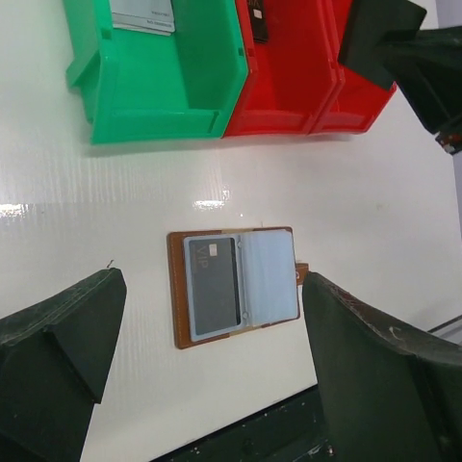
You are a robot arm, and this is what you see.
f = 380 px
What is the camera-relative position of the dark grey credit card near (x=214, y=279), in cm, with the axes x forward, y right, z down?
(35.4, -0.9, 4.2)
